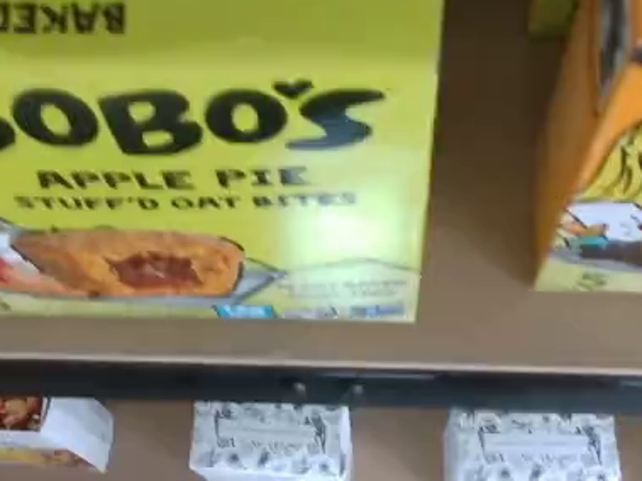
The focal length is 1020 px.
How far from the camera would you say the surface at (x=239, y=431) is? Measure in cm.

around 80.5 centimetres

Range to the green box located at (x=99, y=107)? Measure in cm.

around 22.1 centimetres

Estimate, in the real 3D scene, the distance from the surface at (x=476, y=444) to the green box located at (x=99, y=107). Measure in cm.

around 62.5 centimetres

Would you say the surface at (x=200, y=209) is behind the surface at (x=409, y=29), depth-wise, from the camera's view?

yes

Could you estimate how far the surface at (x=66, y=97) is from the camera? Measure in cm.

around 21.8 centimetres

Looking at this photo, what's the depth of the surface at (x=476, y=444)? Measure in cm.

around 79.2 centimetres

Find the distance between the surface at (x=22, y=268) and the camera. Measure in cm.

around 30.3 centimetres

